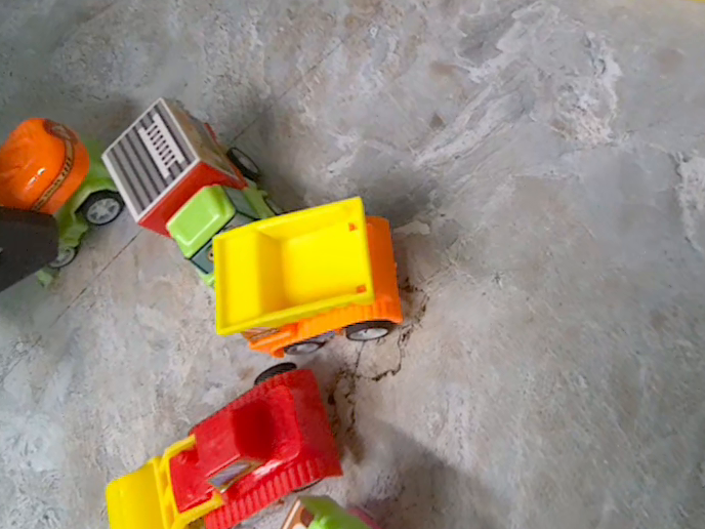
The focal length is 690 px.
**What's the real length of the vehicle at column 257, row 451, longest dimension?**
69 millimetres

